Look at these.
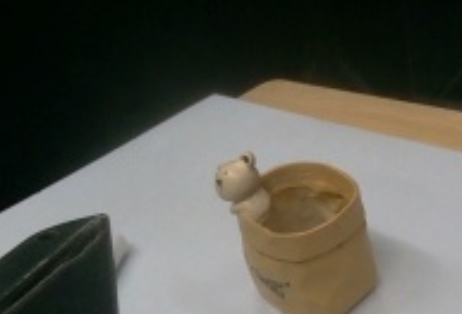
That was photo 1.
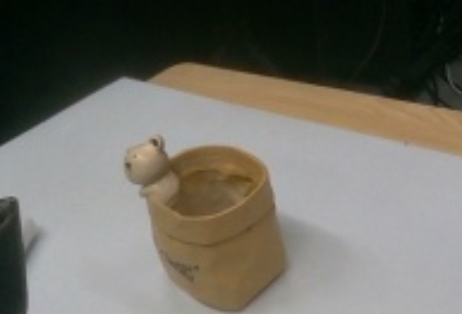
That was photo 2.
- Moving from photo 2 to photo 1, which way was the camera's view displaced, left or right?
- left
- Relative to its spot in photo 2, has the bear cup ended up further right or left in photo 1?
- right
